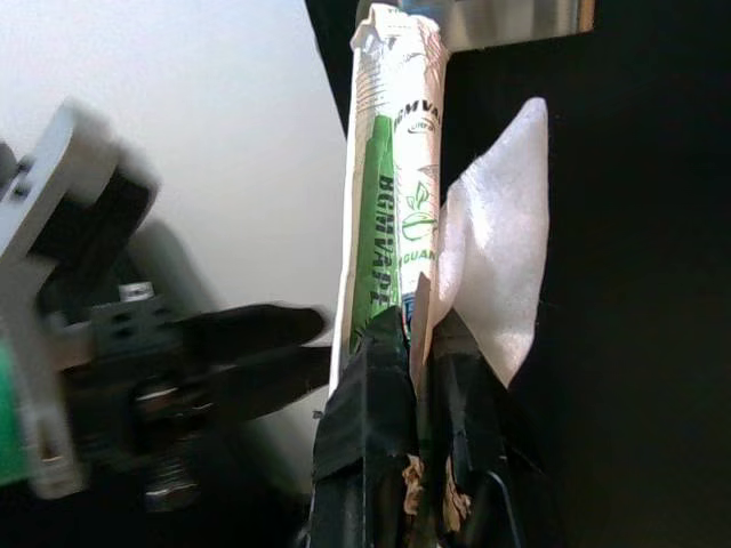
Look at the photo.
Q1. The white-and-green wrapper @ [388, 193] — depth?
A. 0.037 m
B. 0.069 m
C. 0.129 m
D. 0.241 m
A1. C

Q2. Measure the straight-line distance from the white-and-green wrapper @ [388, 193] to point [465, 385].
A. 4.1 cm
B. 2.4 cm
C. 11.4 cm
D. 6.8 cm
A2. D

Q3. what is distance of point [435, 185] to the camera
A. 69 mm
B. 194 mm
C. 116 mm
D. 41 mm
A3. C

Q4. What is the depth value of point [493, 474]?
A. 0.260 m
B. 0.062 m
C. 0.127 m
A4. B

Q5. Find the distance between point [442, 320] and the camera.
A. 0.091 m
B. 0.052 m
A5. A

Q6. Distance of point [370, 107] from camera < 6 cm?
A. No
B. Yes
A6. A

